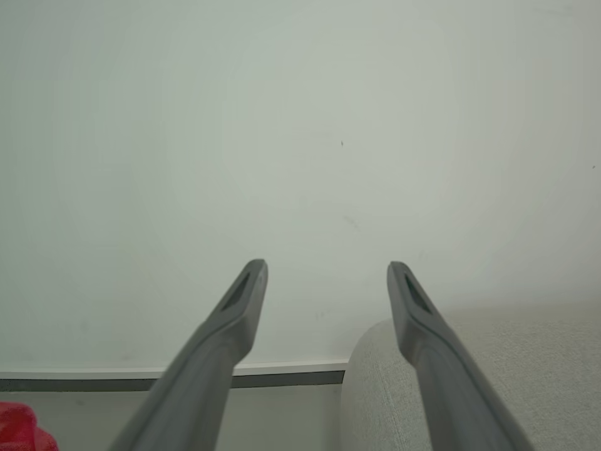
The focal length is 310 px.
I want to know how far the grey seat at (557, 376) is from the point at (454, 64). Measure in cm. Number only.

54.4

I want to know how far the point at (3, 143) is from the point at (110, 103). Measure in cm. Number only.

24.2

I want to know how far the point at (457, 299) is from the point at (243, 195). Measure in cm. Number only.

54.8

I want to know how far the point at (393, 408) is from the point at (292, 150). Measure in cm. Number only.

48.2

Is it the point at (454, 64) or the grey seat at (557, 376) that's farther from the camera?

point at (454, 64)

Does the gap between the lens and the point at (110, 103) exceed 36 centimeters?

yes

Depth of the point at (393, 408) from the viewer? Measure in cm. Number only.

31.1

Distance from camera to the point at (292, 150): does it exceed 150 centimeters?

no

